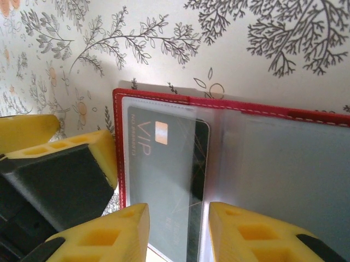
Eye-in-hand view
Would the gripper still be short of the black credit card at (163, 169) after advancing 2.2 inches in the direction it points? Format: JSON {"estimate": false}
